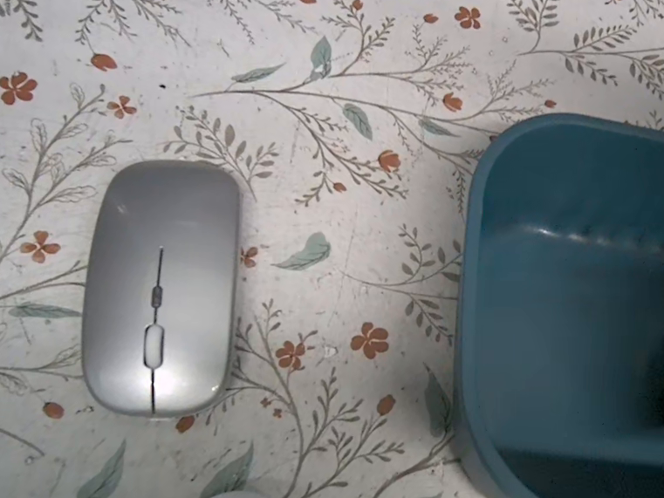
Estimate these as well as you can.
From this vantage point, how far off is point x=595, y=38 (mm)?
about 362 millimeters
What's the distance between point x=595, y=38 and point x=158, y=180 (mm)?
about 267 millimeters
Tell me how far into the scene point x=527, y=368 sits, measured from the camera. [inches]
about 10.3 inches
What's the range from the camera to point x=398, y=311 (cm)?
about 27.4 centimeters
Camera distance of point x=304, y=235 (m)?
about 0.291 meters
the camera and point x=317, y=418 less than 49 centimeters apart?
yep
